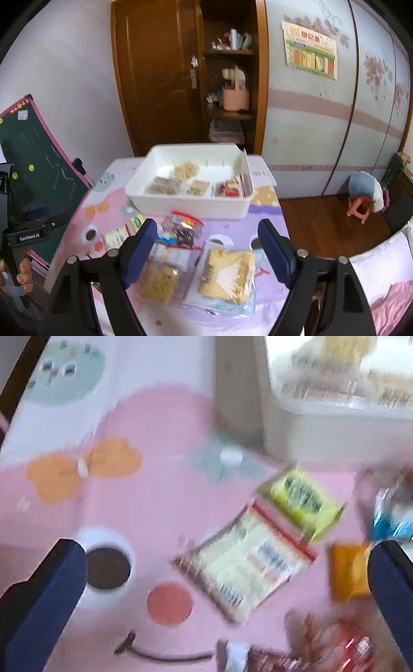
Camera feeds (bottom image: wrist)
Of point (359,624) and the pink cartoon table mat located at (126,493), the camera is closer to point (359,624).
The distance of the white bin located at (290,418) from the pink cartoon table mat located at (126,493) is about 155 mm.
In this image, the depth of point (141,607) is roughly 282 mm.
